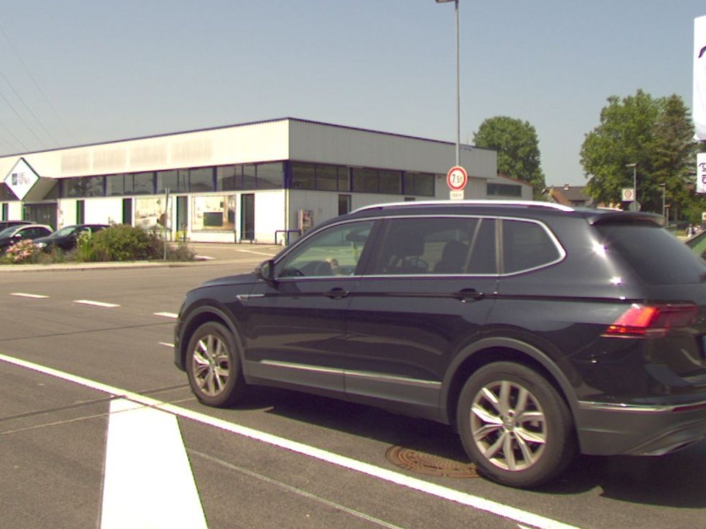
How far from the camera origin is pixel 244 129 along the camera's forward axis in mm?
39779

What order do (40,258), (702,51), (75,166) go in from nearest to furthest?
(702,51) → (40,258) → (75,166)

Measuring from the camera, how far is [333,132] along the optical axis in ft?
132

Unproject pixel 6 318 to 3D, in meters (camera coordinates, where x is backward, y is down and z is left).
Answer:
(-11.41, 0.81, 5.39)

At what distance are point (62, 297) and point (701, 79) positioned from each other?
59.4ft

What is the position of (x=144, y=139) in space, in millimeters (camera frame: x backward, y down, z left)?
(-45860, -7706, 13240)

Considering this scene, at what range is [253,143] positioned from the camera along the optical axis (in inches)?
1550

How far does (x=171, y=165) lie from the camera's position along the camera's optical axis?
145 ft

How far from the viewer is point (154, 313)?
12.5 m

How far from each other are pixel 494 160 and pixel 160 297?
42.2 m

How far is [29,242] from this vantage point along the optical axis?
28.4 m

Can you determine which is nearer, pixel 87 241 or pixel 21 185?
pixel 87 241

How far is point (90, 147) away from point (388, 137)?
2122cm

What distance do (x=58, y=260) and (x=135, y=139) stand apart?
65.7 feet

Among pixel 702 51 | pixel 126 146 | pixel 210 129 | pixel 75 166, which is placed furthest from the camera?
pixel 75 166

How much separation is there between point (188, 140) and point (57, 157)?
619 inches

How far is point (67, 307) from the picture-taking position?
13.3 meters

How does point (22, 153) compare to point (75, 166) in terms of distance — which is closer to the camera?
point (75, 166)

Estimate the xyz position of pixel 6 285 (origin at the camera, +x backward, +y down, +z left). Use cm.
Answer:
(-1868, 51, 884)

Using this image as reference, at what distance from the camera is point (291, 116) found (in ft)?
124

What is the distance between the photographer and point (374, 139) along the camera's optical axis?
141 feet

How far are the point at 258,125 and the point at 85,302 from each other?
2631 centimetres

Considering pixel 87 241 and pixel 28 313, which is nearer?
pixel 28 313
